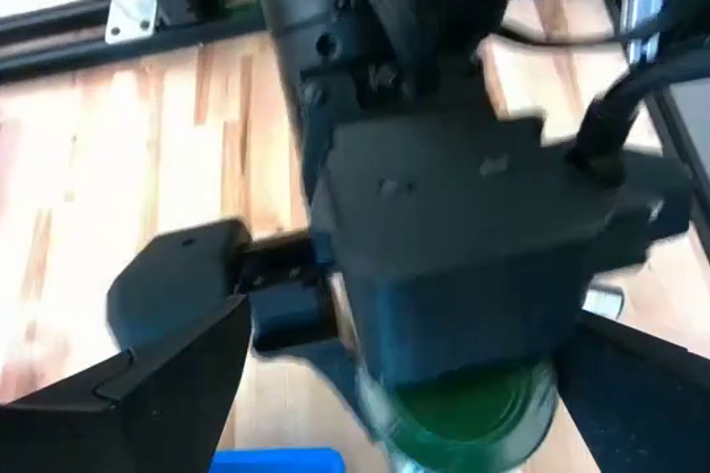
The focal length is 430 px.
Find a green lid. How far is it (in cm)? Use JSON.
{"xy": [464, 422], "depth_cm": 8.6}
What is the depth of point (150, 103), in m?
0.398
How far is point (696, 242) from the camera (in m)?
0.276
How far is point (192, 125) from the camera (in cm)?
38.0
